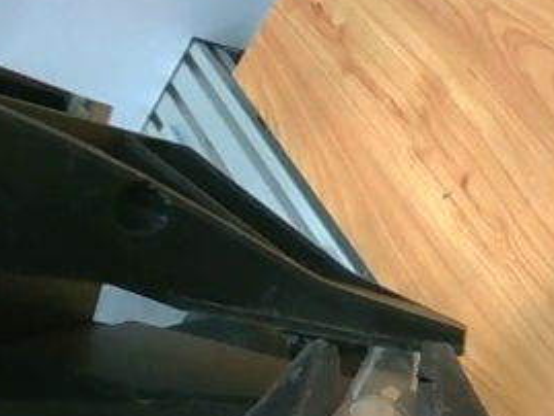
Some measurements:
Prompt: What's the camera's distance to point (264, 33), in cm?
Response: roughly 64.3 centimetres

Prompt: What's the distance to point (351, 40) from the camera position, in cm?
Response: roughly 57.7 centimetres

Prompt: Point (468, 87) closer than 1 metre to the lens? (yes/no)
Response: yes

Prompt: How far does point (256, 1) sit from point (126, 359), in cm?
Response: roughly 56.8 centimetres

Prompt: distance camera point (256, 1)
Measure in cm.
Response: roughly 70.1 centimetres

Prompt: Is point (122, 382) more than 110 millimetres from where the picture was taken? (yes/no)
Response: yes

